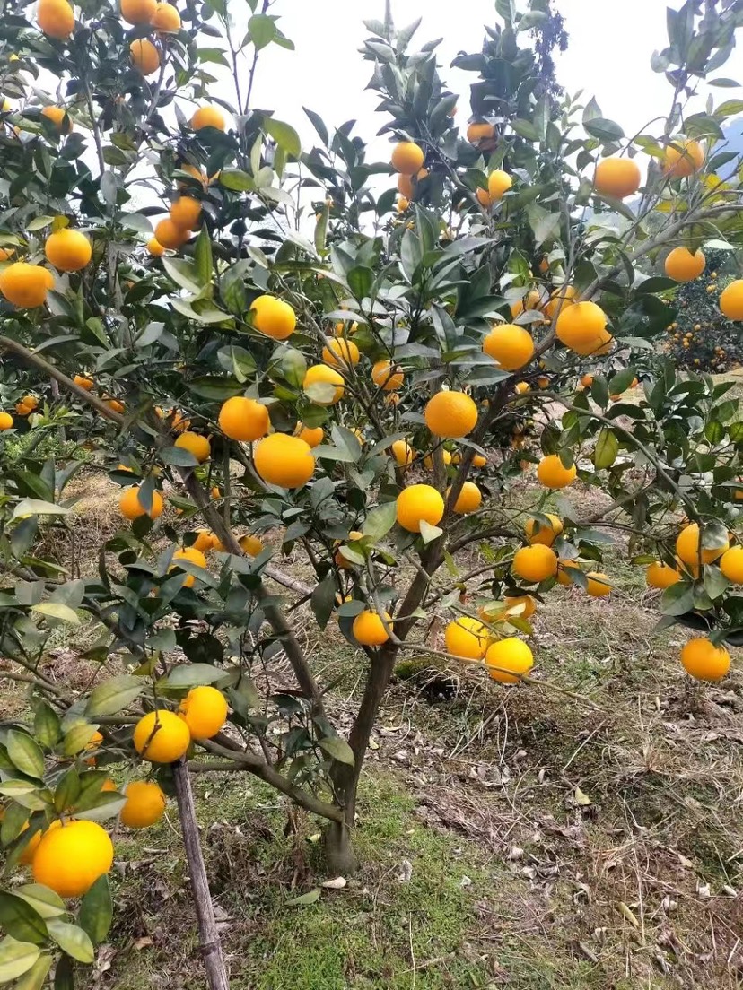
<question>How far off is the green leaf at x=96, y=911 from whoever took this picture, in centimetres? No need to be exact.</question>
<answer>The green leaf at x=96, y=911 appears at a camera distance of 72 centimetres.</answer>
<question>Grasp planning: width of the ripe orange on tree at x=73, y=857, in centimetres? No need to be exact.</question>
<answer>The ripe orange on tree at x=73, y=857 is approximately 8 centimetres in width.</answer>
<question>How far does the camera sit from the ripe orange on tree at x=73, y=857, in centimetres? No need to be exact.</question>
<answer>The ripe orange on tree at x=73, y=857 sits 73 centimetres from the camera.</answer>
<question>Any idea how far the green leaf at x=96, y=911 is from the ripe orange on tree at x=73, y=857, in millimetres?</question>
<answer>The ripe orange on tree at x=73, y=857 lies at a distance from the green leaf at x=96, y=911 of about 52 millimetres.</answer>
